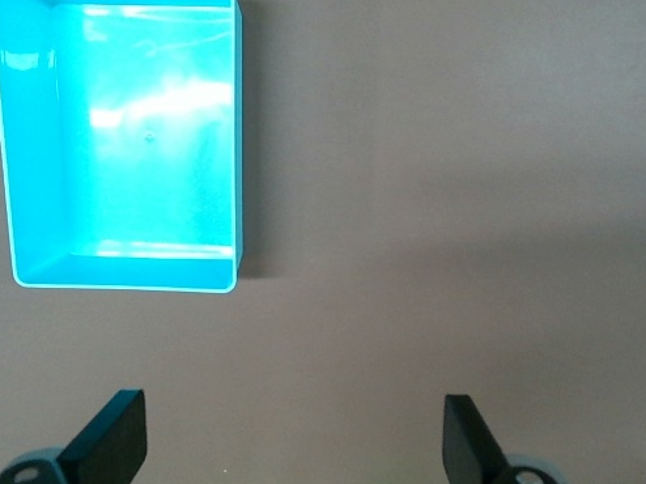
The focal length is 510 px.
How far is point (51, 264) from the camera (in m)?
0.60
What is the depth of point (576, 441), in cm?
69.2
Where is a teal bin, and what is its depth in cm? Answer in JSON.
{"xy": [118, 63], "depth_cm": 59.3}
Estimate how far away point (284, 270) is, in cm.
64.2
